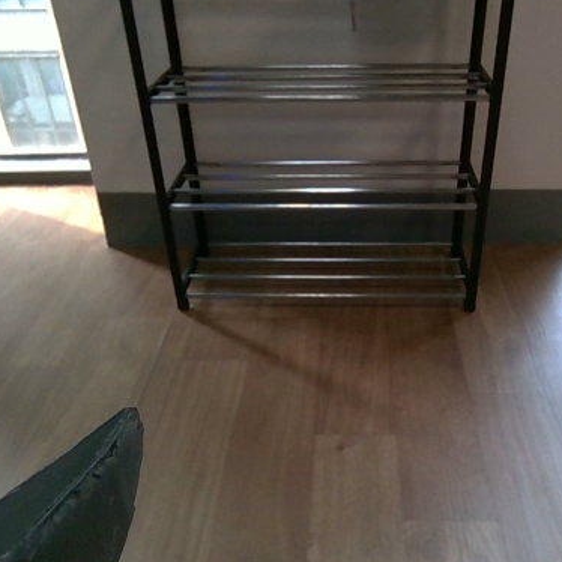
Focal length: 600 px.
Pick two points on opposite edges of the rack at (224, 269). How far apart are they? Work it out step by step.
Real size ≈ 53.6 cm
Edges: (142, 119), (499, 119)
Size in pixels = 499 - 142 = 357 px
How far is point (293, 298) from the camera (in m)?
1.063
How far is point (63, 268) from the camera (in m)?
1.159
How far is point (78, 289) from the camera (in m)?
1.093
